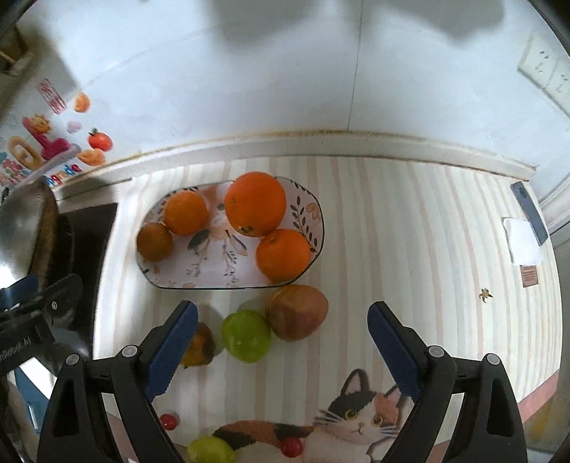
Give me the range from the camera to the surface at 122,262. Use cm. 32.3 centimetres
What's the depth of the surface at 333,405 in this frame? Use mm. 220 millimetres
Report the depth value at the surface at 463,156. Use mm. 329 millimetres
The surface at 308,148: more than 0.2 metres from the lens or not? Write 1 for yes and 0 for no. 1
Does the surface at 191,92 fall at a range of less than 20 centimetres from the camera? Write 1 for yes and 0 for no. 0
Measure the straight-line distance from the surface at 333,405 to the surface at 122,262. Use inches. 15.5 inches
